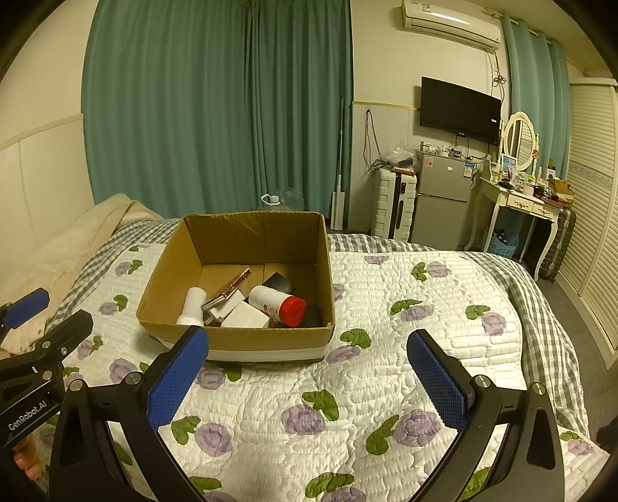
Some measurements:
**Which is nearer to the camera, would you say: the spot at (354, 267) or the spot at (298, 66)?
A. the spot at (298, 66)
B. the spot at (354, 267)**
B

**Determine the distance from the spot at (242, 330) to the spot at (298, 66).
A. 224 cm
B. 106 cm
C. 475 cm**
A

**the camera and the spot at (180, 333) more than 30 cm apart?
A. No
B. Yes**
A

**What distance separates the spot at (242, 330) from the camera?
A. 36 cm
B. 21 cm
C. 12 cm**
B

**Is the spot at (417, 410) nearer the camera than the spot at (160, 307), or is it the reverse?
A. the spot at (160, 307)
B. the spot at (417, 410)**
B

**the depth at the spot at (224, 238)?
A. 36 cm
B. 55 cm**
A

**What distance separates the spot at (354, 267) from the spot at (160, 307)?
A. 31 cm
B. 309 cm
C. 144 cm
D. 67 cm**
A

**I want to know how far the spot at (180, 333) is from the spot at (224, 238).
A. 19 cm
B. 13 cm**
A

